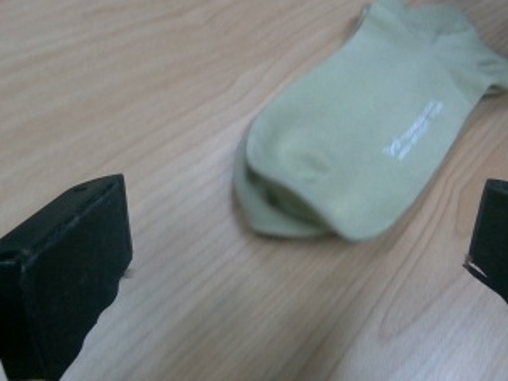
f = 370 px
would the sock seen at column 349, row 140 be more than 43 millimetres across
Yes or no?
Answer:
yes
